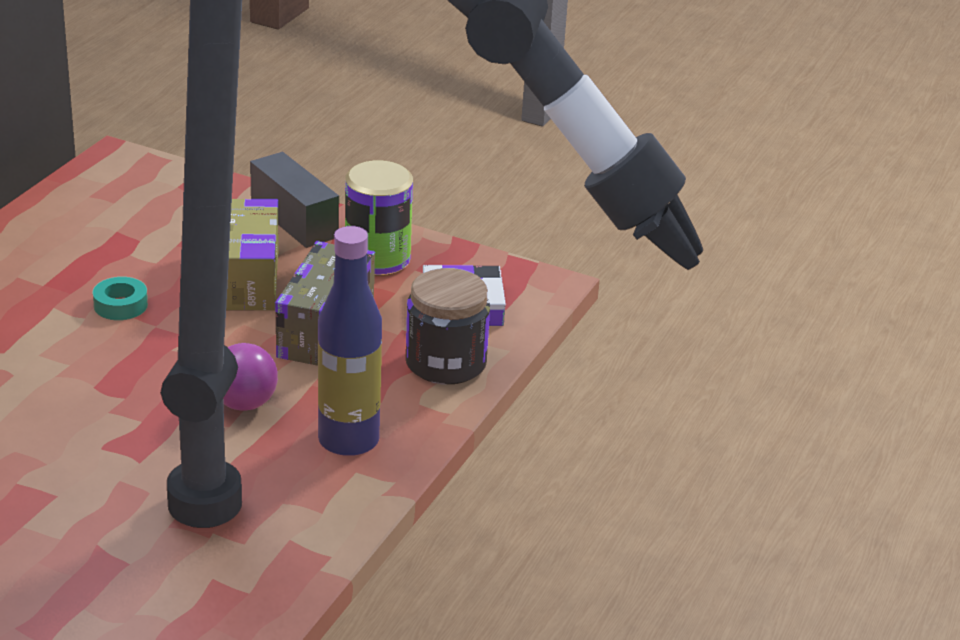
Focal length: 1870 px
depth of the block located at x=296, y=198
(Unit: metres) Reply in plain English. It's 2.10 metres away.
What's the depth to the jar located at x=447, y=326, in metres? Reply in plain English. Estimated at 1.86 metres.
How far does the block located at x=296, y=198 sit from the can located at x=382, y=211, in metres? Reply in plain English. About 0.13 metres apart.
